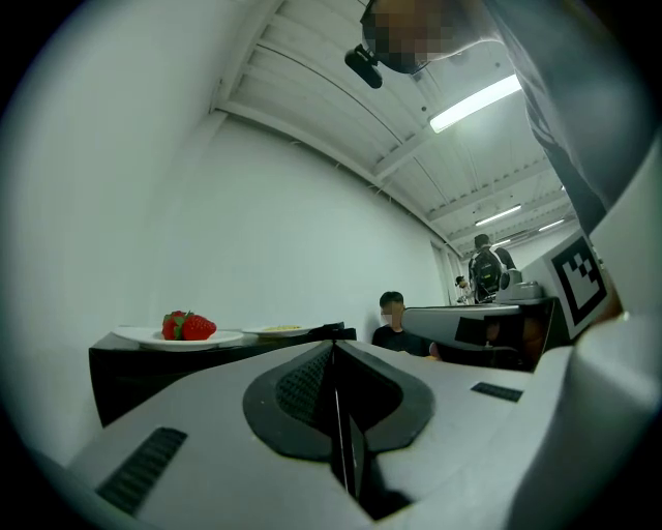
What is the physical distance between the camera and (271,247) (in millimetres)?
982

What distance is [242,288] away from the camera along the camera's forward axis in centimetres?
82.1

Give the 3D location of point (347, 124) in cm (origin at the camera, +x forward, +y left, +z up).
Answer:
(124.4, -16.1, 139.0)

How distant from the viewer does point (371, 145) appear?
147.3 centimetres

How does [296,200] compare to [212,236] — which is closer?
[212,236]

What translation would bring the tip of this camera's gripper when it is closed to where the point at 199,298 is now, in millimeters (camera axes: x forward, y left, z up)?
(550, 686, -120)

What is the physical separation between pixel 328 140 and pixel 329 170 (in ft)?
1.10

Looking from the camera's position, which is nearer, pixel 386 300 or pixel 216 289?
pixel 216 289

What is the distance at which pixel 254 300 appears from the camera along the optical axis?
2.785 feet

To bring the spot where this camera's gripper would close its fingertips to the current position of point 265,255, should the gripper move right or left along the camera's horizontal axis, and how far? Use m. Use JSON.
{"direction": "left", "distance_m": 0.422}

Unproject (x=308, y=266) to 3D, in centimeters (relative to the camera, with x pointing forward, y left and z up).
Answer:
(111.3, 15.8, -1.2)

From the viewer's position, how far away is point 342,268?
51.16 inches

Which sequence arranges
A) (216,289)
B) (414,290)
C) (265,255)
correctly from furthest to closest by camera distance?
(414,290) → (265,255) → (216,289)

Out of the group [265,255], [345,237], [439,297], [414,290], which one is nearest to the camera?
[265,255]

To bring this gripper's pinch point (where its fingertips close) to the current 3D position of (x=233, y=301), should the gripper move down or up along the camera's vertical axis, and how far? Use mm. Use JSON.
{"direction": "down", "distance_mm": 150}

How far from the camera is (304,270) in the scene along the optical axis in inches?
42.81

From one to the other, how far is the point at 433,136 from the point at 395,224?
1179 millimetres

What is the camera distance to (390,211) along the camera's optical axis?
2062 millimetres

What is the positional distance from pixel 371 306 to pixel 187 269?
4.568 ft

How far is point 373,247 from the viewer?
1624 mm

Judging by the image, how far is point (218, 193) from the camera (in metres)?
0.82

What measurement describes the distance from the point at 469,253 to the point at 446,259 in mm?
1688

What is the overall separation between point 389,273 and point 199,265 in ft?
5.51

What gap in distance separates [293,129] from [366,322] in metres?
1.85

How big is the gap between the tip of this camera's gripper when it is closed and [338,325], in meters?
0.23

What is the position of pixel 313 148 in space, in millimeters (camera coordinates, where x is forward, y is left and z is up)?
(1458, 181, 1254)

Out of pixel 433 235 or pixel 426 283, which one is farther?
pixel 433 235
